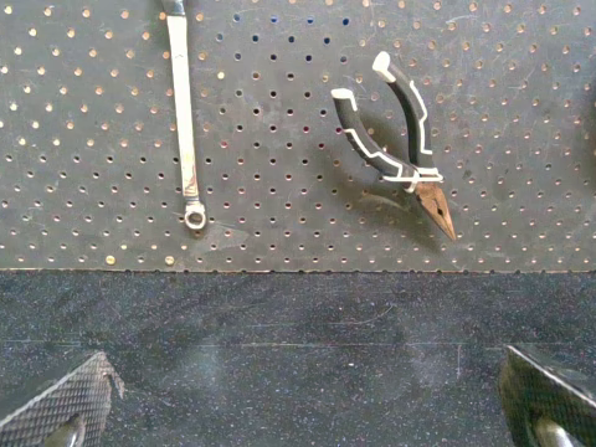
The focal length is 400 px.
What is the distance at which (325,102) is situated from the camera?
310 mm

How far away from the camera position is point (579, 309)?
34.5cm

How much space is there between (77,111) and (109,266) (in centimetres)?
13.6

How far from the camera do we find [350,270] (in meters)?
0.373

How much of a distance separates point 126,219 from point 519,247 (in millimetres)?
352

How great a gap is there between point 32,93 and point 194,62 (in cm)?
12.4

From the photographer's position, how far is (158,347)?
28.9 cm

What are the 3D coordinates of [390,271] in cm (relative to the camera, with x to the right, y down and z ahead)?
(8.6, 4.5, 37.6)

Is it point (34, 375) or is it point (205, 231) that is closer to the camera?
point (34, 375)

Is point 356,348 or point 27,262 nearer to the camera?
point 356,348

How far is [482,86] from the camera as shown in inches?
12.19

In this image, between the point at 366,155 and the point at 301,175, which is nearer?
the point at 366,155

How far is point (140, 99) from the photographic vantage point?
0.992ft

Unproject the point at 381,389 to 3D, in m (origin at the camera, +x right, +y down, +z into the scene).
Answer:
(0.055, 0.110, 0.266)

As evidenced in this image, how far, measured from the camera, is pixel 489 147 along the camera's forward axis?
1.081 feet

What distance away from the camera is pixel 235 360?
11.09 inches

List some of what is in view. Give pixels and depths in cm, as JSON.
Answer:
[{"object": "wrench", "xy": [181, 112], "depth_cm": 30.3}]

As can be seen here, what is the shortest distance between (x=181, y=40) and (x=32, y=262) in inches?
9.35
